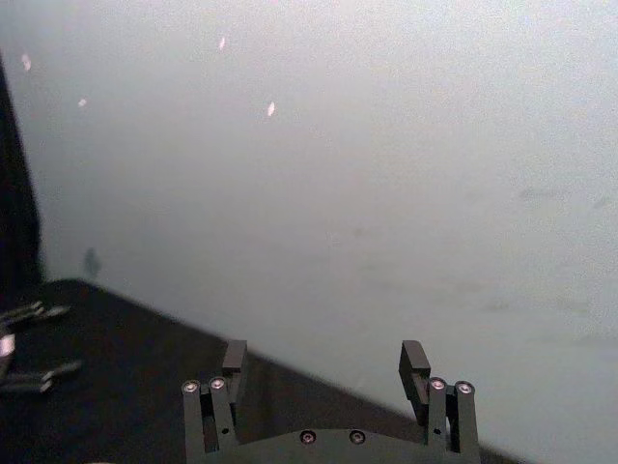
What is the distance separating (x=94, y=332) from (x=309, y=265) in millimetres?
399

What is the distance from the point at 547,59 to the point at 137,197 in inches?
24.12

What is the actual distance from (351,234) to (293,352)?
210 millimetres

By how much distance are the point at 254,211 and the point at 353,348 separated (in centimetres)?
22.8

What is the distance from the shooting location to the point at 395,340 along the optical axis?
1.509 ft

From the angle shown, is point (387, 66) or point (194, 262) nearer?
point (387, 66)

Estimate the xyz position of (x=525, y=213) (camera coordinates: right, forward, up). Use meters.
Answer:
(0.206, 0.356, 0.018)

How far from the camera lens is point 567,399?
373 millimetres

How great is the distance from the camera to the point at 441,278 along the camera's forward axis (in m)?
0.413

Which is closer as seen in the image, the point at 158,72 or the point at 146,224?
the point at 158,72

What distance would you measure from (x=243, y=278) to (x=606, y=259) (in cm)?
43.4

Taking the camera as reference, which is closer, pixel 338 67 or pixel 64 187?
pixel 338 67

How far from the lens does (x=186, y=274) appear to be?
64.0cm

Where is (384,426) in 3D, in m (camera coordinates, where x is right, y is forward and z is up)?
(0.091, 0.441, -0.227)

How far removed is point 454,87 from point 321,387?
393 millimetres

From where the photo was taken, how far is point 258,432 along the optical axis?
42.9 cm

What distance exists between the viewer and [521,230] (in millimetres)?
361

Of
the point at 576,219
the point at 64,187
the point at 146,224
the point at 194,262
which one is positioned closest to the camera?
the point at 576,219

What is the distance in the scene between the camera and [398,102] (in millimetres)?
396

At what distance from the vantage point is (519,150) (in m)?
0.348

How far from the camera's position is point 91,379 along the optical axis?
0.513m

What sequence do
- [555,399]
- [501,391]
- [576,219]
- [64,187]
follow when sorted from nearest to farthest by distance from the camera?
[576,219], [555,399], [501,391], [64,187]

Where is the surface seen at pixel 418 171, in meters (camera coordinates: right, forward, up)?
(0.118, 0.401, 0.064)
